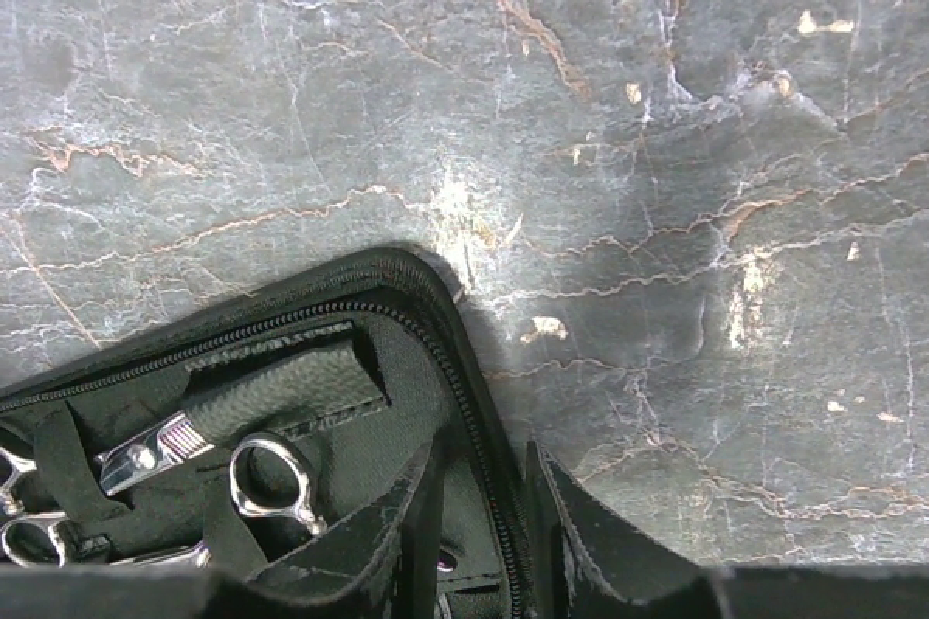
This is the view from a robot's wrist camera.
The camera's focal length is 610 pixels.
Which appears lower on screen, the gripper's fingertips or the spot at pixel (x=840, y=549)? The spot at pixel (x=840, y=549)
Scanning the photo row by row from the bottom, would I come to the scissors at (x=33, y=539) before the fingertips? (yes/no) Yes
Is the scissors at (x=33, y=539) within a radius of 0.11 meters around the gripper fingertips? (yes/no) No
